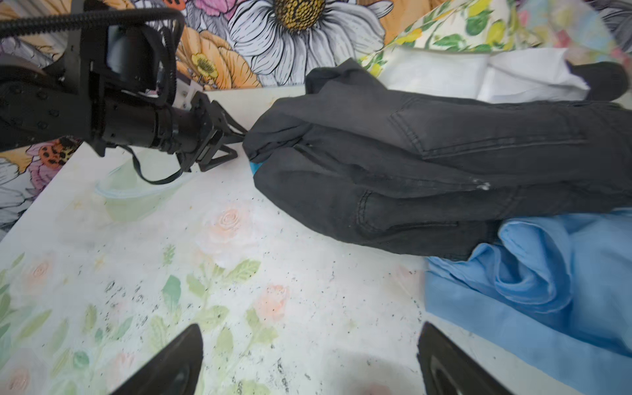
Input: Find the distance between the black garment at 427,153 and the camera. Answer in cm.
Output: 21.3 cm or so.
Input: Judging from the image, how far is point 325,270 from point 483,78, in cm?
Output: approx 29.4 cm
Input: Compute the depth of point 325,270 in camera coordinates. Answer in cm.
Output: Roughly 29.5 cm from the viewpoint.
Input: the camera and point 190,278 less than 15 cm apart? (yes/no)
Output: no
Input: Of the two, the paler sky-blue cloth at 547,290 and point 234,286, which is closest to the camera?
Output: the paler sky-blue cloth at 547,290
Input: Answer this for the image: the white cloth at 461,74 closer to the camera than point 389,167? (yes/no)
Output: no
